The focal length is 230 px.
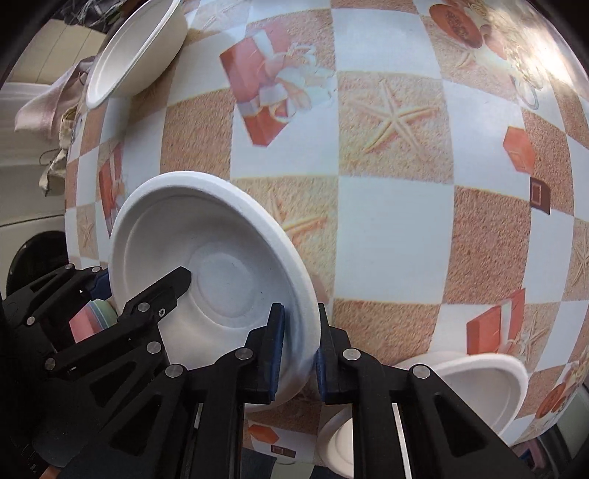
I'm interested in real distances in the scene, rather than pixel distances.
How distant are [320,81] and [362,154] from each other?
0.153ft

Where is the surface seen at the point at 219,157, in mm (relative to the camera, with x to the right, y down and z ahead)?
(-43, -52, 113)

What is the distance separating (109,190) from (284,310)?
0.597 feet

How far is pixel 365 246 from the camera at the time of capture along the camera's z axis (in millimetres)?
102

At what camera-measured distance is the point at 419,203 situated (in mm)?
92

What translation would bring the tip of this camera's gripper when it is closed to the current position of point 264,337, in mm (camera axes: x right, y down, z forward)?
(-14, 0, -39)

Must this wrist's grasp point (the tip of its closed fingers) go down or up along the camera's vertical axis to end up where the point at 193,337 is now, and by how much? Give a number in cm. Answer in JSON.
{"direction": "down", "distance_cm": 2.4}

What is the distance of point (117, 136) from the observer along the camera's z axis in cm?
13.4

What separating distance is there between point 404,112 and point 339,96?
0.032m

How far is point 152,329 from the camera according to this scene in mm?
96

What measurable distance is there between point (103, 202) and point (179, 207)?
11.7 centimetres

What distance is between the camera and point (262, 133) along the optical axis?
10.5 centimetres

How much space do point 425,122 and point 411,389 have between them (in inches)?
4.55

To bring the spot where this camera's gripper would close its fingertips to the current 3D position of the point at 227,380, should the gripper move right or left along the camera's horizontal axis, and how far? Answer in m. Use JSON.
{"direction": "left", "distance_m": 0.023}

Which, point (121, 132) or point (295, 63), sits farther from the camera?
point (121, 132)

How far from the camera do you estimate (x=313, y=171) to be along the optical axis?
102mm

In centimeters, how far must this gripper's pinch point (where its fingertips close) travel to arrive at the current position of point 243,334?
3.7

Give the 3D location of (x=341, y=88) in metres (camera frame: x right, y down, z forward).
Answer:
(0.023, -0.081, 0.091)

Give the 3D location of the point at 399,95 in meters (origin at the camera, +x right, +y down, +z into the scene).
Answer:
(0.051, -0.077, 0.084)

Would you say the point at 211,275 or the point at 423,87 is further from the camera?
the point at 211,275

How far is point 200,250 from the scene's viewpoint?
126 millimetres

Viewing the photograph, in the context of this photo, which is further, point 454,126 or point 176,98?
point 176,98

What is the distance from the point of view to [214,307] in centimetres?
13.7

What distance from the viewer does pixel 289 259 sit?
0.095 meters

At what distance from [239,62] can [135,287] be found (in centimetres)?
16.9
